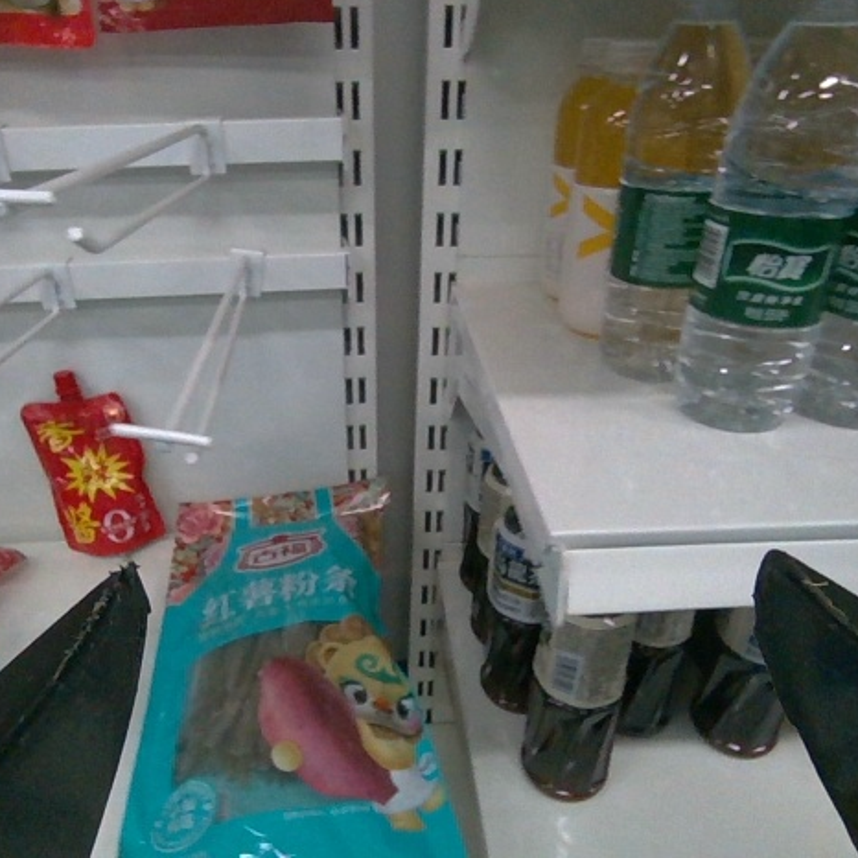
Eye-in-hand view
1. Give me the side offset to the teal snack bag at pixel (286, 746), measured from the fingertips. In metres, please.
left 0.063 metres
2. From the hand camera, give the teal snack bag at pixel (286, 746)'s vertical offset from the gripper centerline. In metres, please.
down 0.331 metres
3. What's the distance from my viewpoint to the teal snack bag at pixel (286, 746)? In metres, please.
0.461 metres
